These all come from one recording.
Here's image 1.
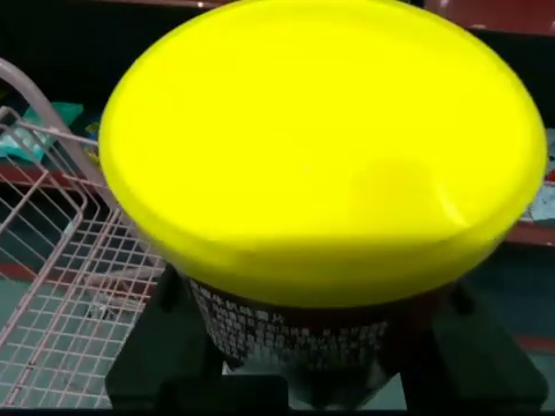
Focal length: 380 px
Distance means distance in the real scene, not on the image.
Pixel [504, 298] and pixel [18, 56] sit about one hundred forty-four centimetres from each other.
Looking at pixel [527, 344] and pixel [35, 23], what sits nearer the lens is pixel [35, 23].
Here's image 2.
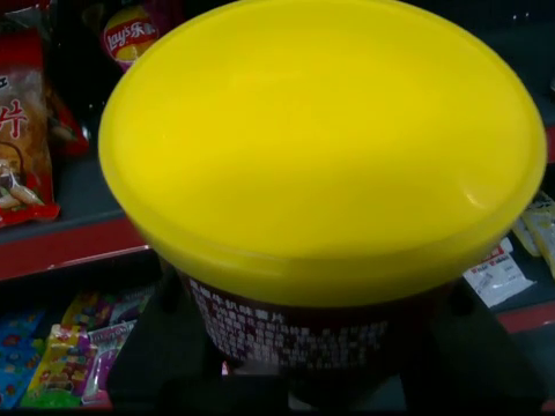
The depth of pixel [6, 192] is forty centimetres.
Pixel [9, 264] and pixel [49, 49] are thirty centimetres apart.
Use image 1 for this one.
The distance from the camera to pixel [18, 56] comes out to ninety centimetres.
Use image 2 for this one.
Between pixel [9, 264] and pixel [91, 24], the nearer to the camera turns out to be pixel [9, 264].
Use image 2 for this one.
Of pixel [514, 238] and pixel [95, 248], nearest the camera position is pixel [95, 248].
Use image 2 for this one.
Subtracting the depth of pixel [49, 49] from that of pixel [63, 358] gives twenty centimetres.
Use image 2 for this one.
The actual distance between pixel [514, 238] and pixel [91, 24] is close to eighty-six centimetres.
